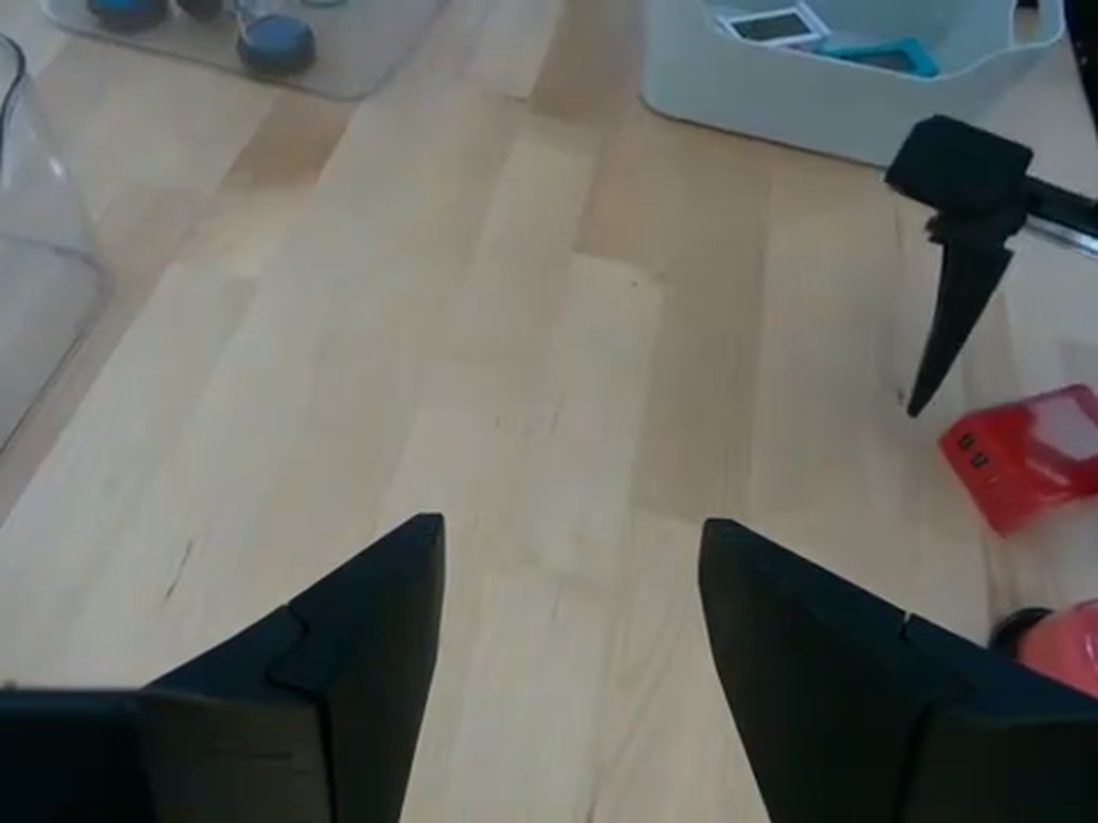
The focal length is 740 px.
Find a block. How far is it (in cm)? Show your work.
Location: (1032, 458)
Edges: (1018, 400), (1063, 503)
Size in pixels = √((1063 - 1018)² + (503 - 400)²) = 112 px
Real size ≈ 4.4 cm
Distance = focal length × real size / size in pixels = 740 × 4.4 / 112 = 29.1 cm
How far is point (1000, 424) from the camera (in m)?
0.295
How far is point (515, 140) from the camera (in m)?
0.415
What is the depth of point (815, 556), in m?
0.291
